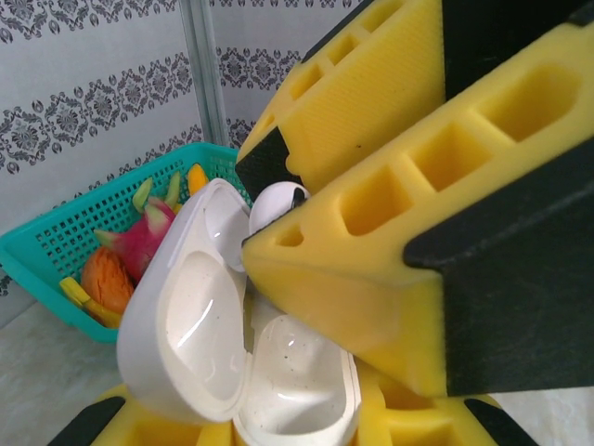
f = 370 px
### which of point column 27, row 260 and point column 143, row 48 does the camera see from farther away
point column 143, row 48

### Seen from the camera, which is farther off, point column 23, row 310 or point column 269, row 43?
point column 269, row 43

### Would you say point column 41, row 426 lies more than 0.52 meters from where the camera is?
no

